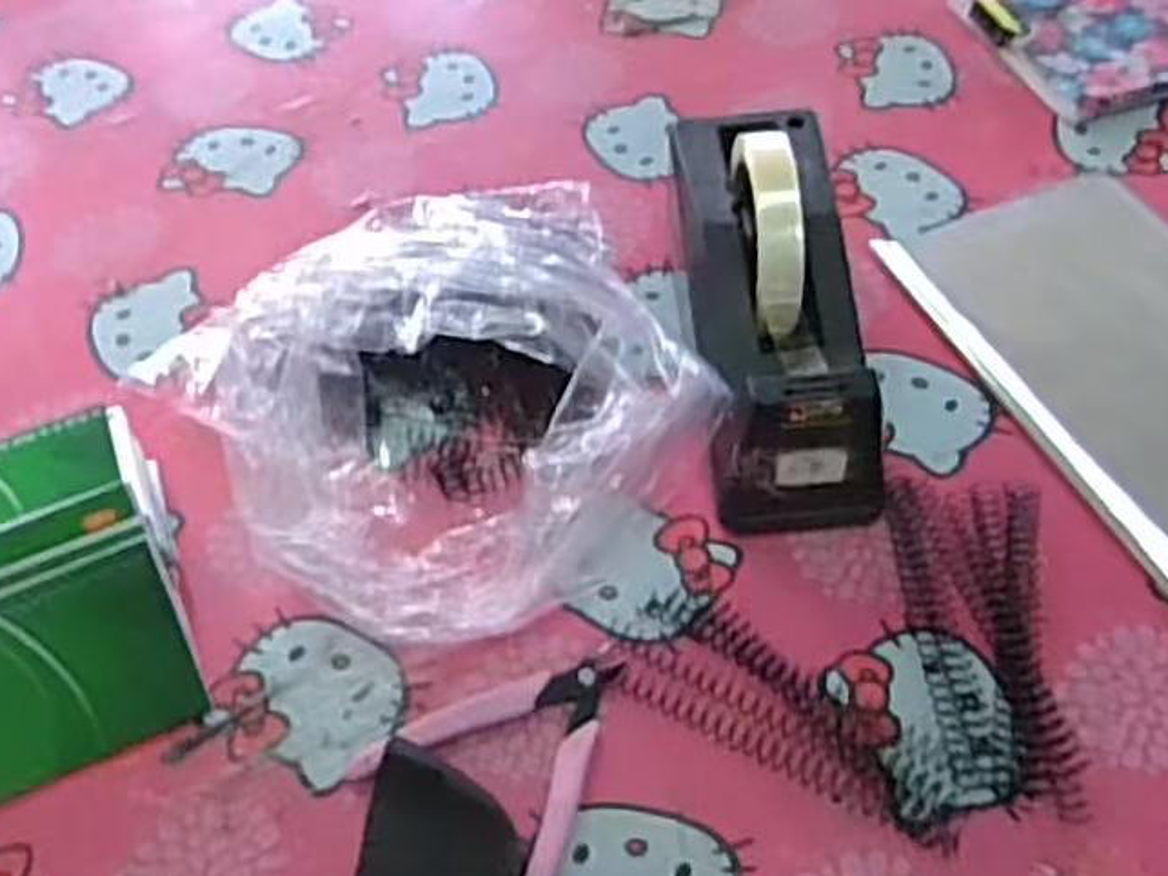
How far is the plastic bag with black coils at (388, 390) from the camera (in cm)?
53.7
